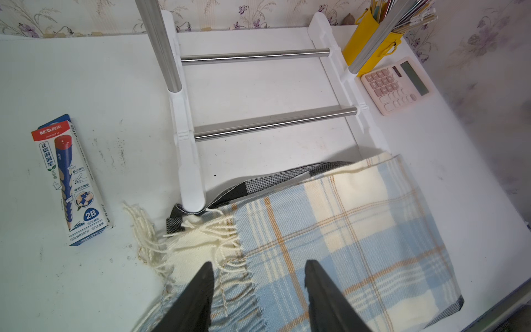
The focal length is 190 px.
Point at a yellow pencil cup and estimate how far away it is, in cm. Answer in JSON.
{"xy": [358, 40], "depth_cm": 43.0}
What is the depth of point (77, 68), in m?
0.344
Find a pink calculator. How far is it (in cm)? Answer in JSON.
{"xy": [398, 86], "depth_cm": 47.3}
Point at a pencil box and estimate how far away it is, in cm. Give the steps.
Position in the image: (69, 178)
Edges: (52, 122), (91, 238)
Apparent size = √((91 - 52)² + (238 - 122)²) = 122 px
True size ≈ 18.5 cm
Depth = focal length × true size / apparent size = 190 × 18.5 / 122 = 28.8 cm
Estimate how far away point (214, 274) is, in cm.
25.7
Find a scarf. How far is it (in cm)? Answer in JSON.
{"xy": [330, 230], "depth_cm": 31.3}
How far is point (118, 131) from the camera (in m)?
0.323
